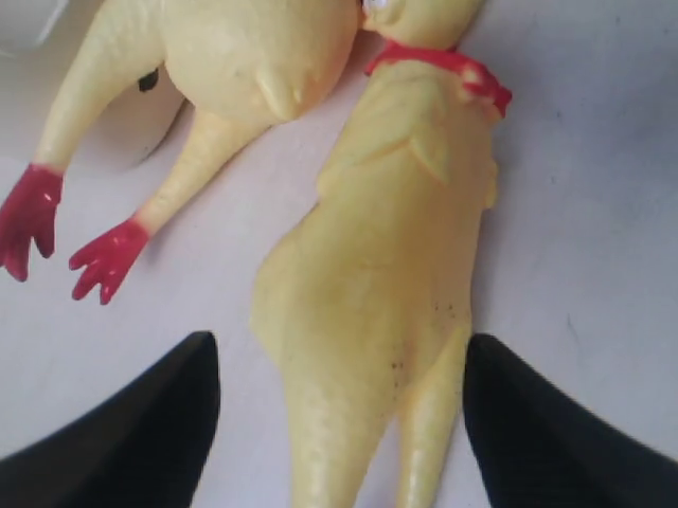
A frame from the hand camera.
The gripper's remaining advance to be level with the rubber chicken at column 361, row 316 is 1.1 in.
